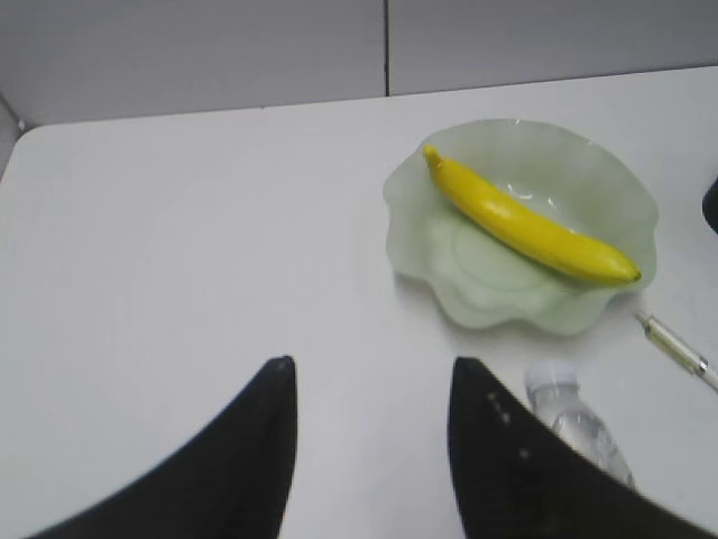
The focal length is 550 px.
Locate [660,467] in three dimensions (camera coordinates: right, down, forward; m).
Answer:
(0.198, 0.144, 0.366)

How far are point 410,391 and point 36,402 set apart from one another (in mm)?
277

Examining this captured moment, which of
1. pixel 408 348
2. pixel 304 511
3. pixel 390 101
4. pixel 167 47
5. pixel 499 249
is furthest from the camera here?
pixel 390 101

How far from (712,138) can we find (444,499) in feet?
1.36

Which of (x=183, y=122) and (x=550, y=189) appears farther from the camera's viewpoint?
(x=183, y=122)

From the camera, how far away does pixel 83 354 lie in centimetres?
43.4

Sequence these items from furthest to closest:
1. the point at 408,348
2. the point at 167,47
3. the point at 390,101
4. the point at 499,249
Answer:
the point at 390,101 > the point at 167,47 > the point at 499,249 > the point at 408,348

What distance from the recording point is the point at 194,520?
0.208ft

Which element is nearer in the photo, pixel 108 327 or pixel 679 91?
pixel 108 327

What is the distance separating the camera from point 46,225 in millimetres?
510

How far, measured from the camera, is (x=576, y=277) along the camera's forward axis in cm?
43.9

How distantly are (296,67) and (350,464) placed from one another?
37.3 centimetres

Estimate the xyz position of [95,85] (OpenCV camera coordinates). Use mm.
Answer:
(-260, -161, 550)

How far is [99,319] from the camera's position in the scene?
1.478ft

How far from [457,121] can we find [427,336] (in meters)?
0.24

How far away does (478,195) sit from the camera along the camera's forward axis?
0.45m

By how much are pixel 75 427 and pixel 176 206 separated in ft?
0.67

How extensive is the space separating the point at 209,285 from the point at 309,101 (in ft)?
0.77

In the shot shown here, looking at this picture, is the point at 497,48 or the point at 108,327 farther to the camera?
the point at 497,48

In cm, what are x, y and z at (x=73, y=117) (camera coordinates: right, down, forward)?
(-29.8, -13.7, 58.1)

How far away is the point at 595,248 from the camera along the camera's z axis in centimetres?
40.6

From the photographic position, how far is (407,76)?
57.0 centimetres

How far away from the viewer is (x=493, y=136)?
47.5 cm
